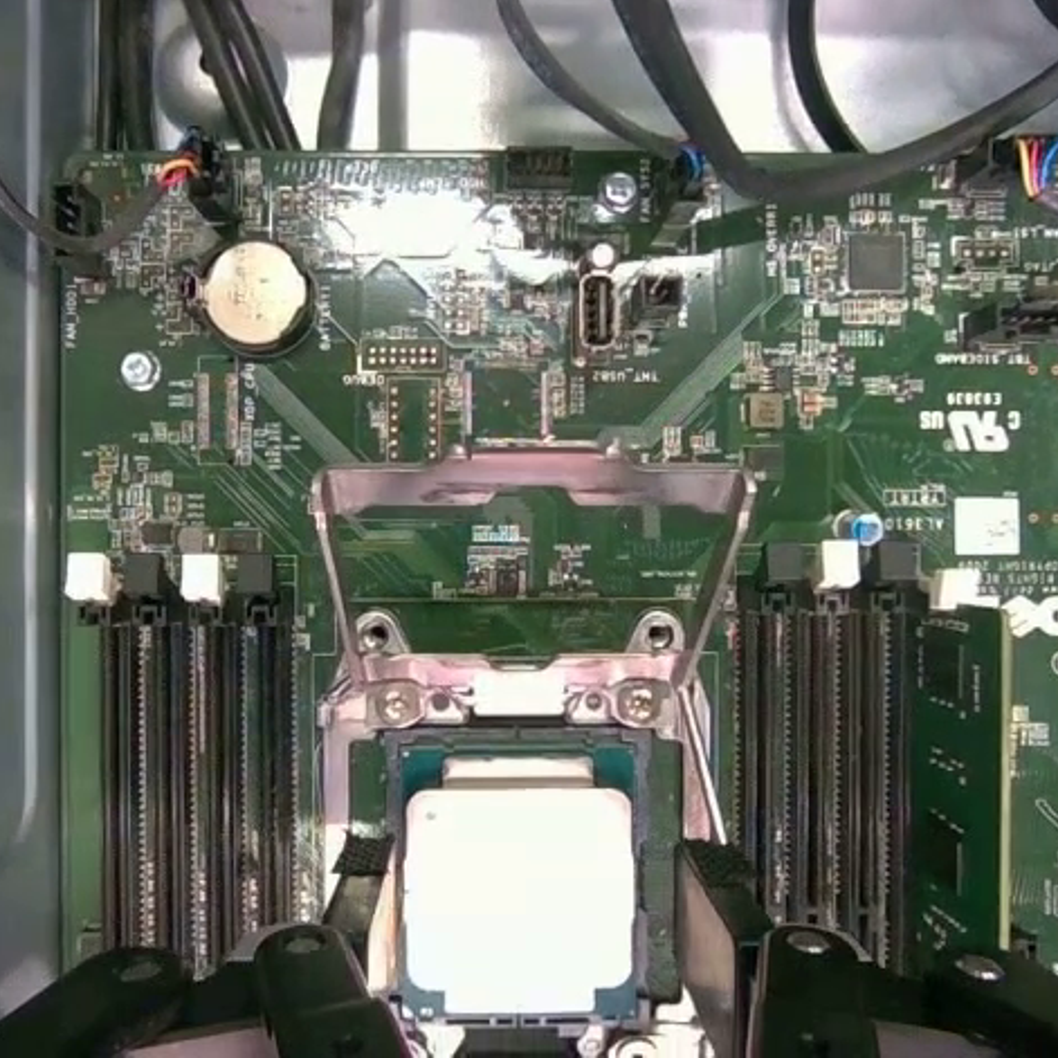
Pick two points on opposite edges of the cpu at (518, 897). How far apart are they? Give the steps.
True size ≈ 4.4 cm
Endpoints: (518, 789), (518, 1014)
Size in the image = 1014 − 789 = 225 px
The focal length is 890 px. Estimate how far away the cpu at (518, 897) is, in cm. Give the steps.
Depth = focal length × true size ÷ size in the image = 890 × 4.4 ÷ 225 = 17.4 cm
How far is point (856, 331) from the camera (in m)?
0.18
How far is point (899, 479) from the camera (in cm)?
18.0
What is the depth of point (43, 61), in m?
0.17
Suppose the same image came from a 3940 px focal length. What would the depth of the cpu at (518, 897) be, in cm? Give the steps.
Depth = focal length × true size ÷ size in the image = 3940 × 4.4 ÷ 225 = 77.0 cm
